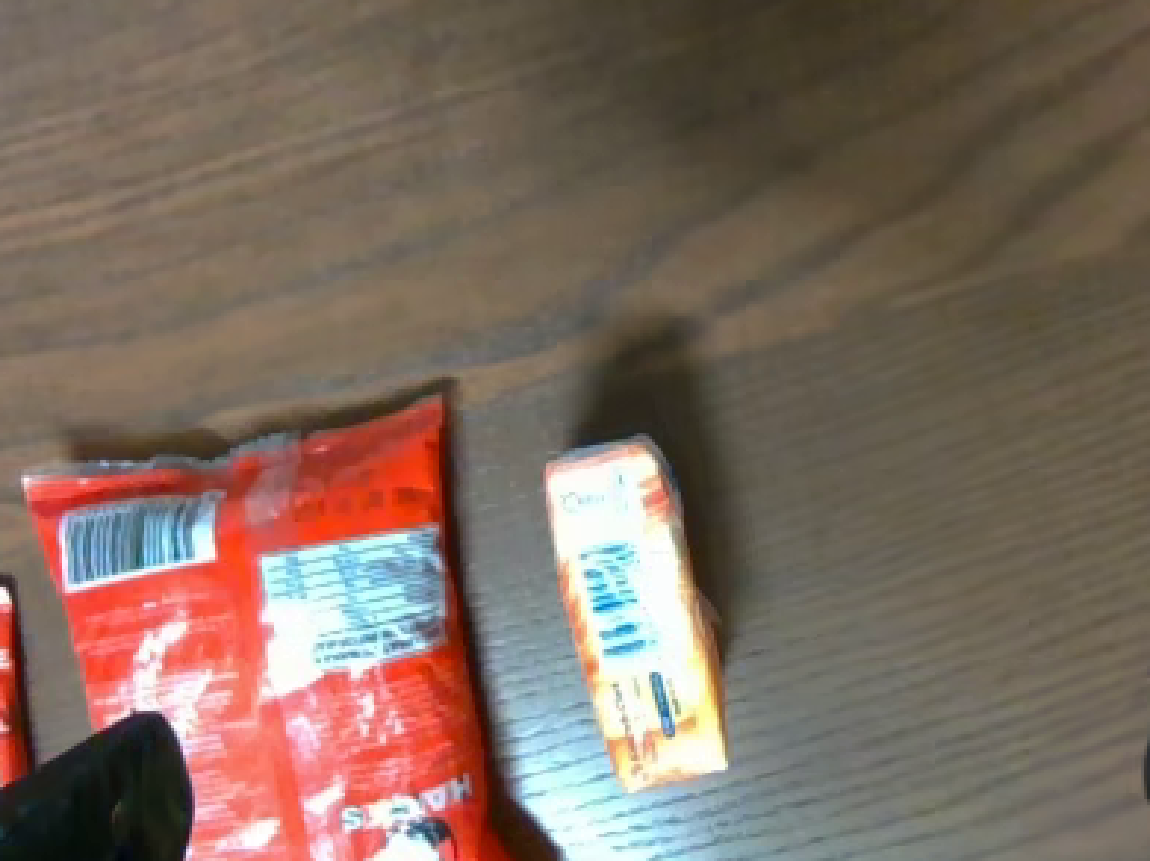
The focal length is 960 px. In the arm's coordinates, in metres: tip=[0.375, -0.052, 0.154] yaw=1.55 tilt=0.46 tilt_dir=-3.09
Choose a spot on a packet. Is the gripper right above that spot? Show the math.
Packet: at (629, 591)
Where the gripper would land: (663, 606)
Error right in the image: about -0.008 m
Error up in the image: about 0.003 m
Image right, in the arm's axes = (cos(yaw), sin(yaw)) = (cos(1.55), sin(1.55)) = (0.021, 1.000)
Image up, in the arm's axes = (-sin(yaw), cos(yaw)) = (-1.000, 0.021)
Move = error right * image right + error up * image up = -0.008 * (0.021, 1.000) + 0.003 * (-1.000, 0.021) = (-0.003, -0.008) m
Target = tip + move = (0.375, -0.052) + (-0.003, -0.008) = (0.372, -0.060) m
Distance to move = sqrt((-0.003)^2 + (-0.008)^2) = 0.009 m
Lined up (within 0.02 m)? 0.009 < 0.02, so yes
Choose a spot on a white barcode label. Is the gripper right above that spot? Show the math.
White barcode label: at (131, 538)
Where the gripper would land: (663, 606)
Error right in the image: about -0.132 m
Error up in the image: about 0.011 m
Image right, in the arm's axes = (cos(yaw), sin(yaw)) = (cos(1.55), sin(1.55)) = (0.021, 1.000)
Image up, in the arm's axes = (-sin(yaw), cos(yaw)) = (-1.000, 0.021)
Move = error right * image right + error up * image up = -0.132 * (0.021, 1.000) + 0.011 * (-1.000, 0.021) = (-0.014, -0.132) m
Target = tip + move = (0.375, -0.052) + (-0.014, -0.132) = (0.361, -0.184) m
Distance to move = sqrt((-0.014)^2 + (-0.132)^2) = 0.133 m
Lined up (within 0.02 m)? 0.133 >= 0.02, so no
